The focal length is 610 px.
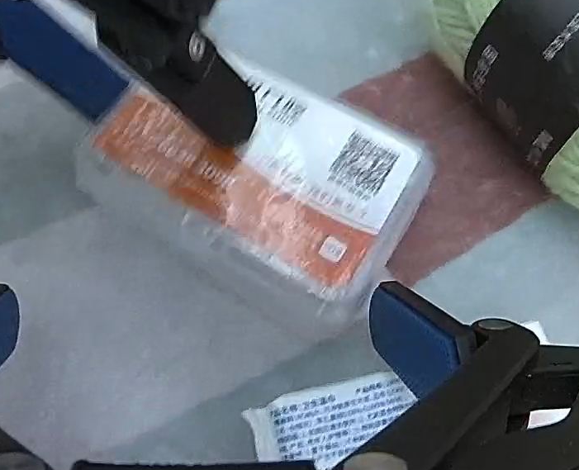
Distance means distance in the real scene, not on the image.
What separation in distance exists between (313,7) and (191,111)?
117 mm

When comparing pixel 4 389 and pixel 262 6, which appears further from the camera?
pixel 262 6

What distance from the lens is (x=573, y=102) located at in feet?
0.521

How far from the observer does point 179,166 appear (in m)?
0.160

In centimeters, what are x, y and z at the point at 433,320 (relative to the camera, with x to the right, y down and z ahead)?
(2.6, 1.6, 10.9)

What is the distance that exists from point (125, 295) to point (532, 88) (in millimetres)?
135

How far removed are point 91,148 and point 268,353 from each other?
77 millimetres

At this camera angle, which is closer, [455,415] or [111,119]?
[455,415]

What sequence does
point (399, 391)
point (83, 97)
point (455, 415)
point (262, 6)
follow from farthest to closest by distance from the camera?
point (262, 6) → point (83, 97) → point (399, 391) → point (455, 415)

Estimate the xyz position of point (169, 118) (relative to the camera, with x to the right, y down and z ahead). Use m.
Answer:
(-0.033, -0.032, 0.166)

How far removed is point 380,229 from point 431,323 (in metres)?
0.053

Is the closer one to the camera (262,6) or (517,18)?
(517,18)

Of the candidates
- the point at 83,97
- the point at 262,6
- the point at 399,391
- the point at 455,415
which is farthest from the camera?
the point at 262,6

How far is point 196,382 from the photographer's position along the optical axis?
0.551 feet

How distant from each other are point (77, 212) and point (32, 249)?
0.019 metres

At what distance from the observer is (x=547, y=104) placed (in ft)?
0.545

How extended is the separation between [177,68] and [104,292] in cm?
8.0

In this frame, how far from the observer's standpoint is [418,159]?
164 millimetres

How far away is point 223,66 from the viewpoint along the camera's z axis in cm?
13.4

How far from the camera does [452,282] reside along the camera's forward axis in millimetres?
187

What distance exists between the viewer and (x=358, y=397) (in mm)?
148

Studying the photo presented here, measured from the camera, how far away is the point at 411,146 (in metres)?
0.166

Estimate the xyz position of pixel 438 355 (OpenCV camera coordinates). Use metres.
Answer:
(0.026, 0.021, 0.103)
